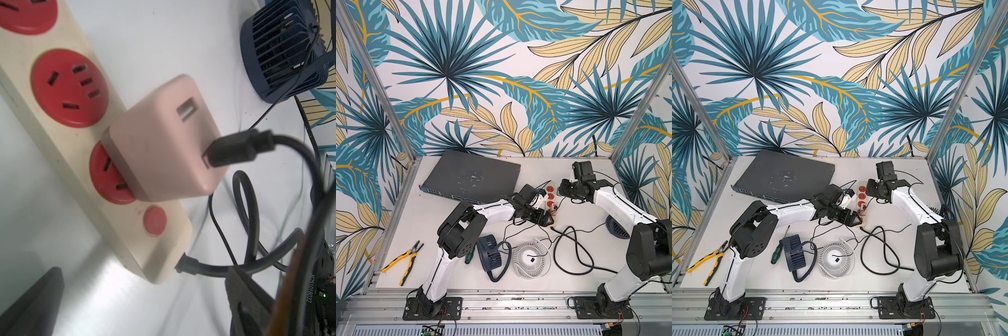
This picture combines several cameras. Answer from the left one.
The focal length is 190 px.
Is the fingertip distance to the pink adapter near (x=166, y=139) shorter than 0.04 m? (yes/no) No
